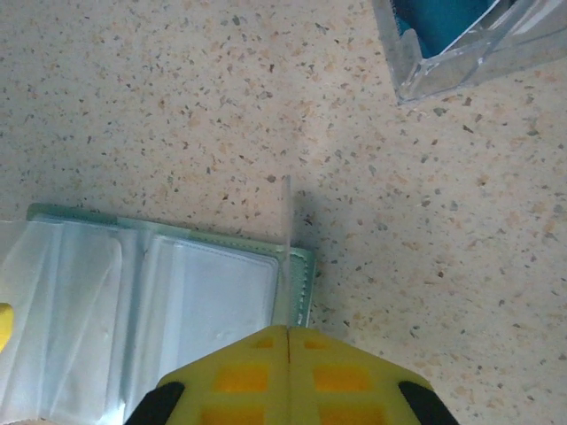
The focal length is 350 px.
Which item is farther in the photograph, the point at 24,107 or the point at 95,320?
the point at 24,107

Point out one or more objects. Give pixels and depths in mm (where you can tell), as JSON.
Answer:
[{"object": "clear tray", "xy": [416, 80]}, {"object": "pale credit card", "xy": [285, 218], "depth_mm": 147}]

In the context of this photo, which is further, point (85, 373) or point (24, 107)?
point (24, 107)

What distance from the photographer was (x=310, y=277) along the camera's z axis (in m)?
0.143

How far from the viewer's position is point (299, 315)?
14.3cm

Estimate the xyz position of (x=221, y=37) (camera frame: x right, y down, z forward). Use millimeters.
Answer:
(-29, -82, 158)

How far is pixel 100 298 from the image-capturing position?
0.167 m

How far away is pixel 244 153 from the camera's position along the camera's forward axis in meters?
0.154

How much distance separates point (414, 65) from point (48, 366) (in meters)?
0.215

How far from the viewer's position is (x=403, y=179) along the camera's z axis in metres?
0.133

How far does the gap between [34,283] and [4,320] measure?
0.183ft

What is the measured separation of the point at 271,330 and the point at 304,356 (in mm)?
16

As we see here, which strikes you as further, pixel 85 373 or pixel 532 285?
pixel 85 373

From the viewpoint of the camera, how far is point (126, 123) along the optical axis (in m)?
0.174

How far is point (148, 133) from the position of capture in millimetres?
169

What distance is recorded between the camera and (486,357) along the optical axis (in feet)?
0.405

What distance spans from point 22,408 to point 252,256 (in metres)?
0.151

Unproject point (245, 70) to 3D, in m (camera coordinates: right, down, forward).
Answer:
(-0.017, -0.065, 0.154)
